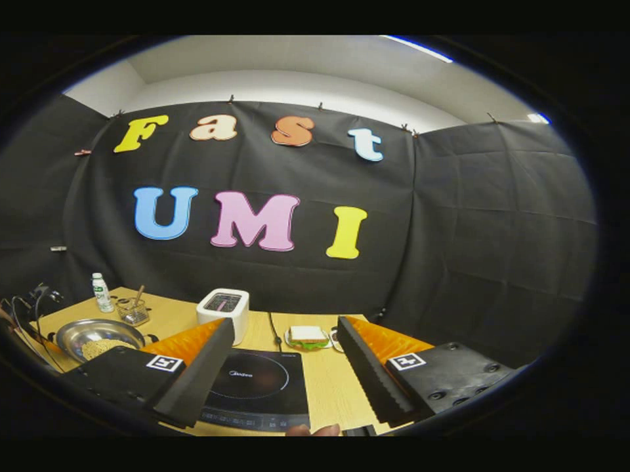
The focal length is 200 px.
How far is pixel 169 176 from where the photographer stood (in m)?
0.741

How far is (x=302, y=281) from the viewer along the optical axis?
0.894 meters

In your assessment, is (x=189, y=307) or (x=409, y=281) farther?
(x=409, y=281)

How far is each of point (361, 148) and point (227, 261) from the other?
923 mm

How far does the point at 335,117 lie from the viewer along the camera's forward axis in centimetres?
88.3

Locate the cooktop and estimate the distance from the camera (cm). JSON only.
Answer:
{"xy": [256, 387], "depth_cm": 26.8}

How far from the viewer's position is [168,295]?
2.572 feet

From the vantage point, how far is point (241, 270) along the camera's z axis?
0.849 m

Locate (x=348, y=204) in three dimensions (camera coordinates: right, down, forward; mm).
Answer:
(158, -169, 912)

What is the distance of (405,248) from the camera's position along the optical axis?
3.250ft

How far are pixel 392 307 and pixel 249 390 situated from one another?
0.918 m

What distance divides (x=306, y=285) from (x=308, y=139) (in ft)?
2.639

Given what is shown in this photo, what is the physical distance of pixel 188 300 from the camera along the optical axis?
0.809 meters

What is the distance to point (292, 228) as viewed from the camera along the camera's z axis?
874mm

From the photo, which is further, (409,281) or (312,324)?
(409,281)

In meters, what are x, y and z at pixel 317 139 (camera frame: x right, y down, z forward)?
(0.032, -0.543, 0.874)

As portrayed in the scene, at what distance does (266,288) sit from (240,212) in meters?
0.412
